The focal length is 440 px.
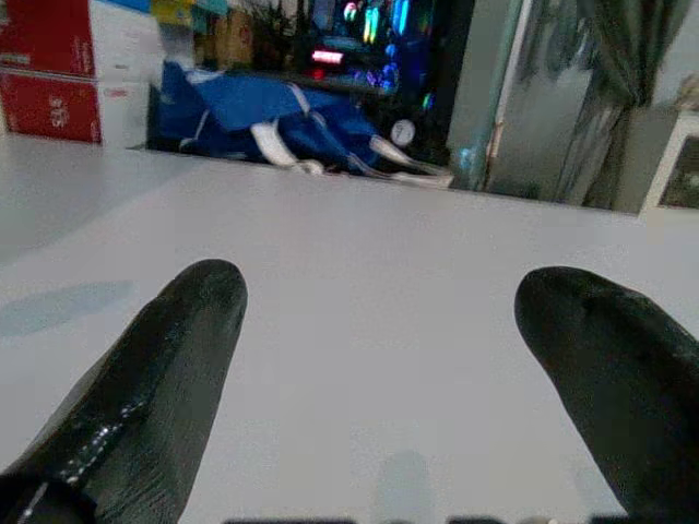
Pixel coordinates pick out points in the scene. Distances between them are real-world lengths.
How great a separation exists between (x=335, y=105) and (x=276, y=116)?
117 mm

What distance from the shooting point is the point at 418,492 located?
6.75 inches

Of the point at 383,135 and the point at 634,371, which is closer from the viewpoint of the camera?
the point at 634,371

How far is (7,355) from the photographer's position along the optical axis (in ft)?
0.70

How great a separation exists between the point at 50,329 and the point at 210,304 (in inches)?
8.16

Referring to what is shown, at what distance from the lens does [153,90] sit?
0.80 meters

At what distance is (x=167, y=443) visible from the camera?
0.06 m

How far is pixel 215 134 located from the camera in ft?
2.49

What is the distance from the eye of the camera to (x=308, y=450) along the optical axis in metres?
0.18

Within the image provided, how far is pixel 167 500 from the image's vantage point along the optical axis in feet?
0.21

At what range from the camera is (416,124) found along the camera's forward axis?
94.9cm

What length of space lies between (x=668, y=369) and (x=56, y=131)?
824 millimetres

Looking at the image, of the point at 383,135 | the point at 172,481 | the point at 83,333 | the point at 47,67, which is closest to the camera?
the point at 172,481

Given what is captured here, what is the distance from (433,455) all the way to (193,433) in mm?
142

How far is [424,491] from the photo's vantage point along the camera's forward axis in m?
0.17

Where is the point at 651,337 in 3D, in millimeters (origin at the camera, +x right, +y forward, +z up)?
(47, 69, -13)

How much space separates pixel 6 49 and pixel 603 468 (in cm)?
84.7

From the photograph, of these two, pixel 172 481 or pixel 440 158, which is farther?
pixel 440 158

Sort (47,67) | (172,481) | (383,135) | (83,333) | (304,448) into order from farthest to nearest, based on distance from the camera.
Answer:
(383,135) → (47,67) → (83,333) → (304,448) → (172,481)

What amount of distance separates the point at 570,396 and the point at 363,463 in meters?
0.12

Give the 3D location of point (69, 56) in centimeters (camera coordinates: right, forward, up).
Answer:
(-41.0, 63.6, 29.2)

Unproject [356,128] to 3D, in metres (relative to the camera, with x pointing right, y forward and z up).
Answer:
(0.009, 0.839, 0.245)

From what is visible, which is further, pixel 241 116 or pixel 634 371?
pixel 241 116
